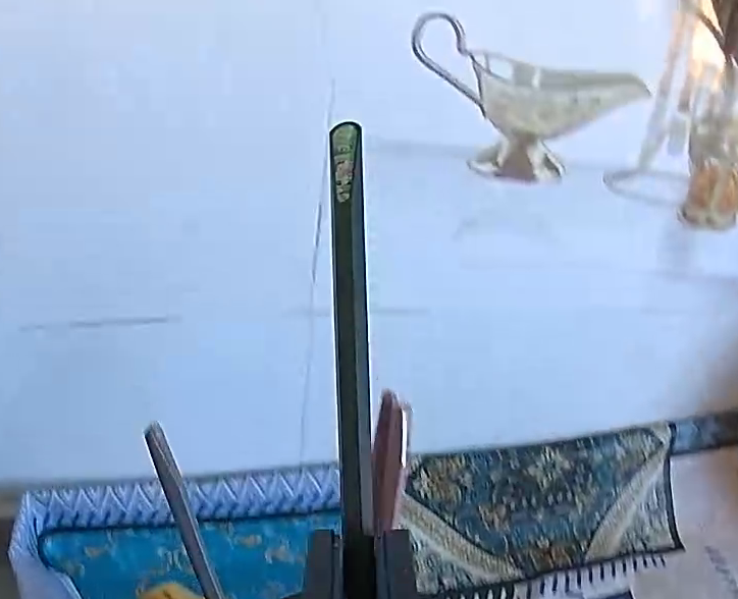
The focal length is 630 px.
Query: For this image, determine the depth of the point at (328, 302).
Result: Estimated at 329 millimetres.
Query: For this image, determine the depth of the point at (563, 429).
Result: Estimated at 430 millimetres.
Query: For this image, determine the depth of the point at (589, 151).
Result: Estimated at 316 millimetres.
Query: For this image, determine the depth of the point at (435, 260).
Result: Estimated at 331 millimetres.
Query: For this image, determine the depth of the point at (437, 60).
Result: Estimated at 274 millimetres.
Query: For this image, determine the depth of the point at (83, 575).
Result: Estimated at 348 millimetres.
Query: please estimate depth for the point at (518, 6)
Result: Looks like 266 millimetres.
